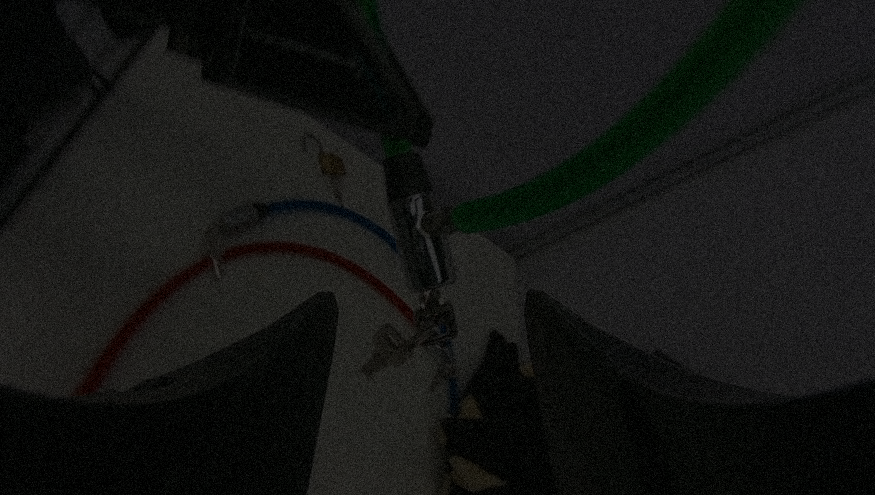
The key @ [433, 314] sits 19cm from the camera.
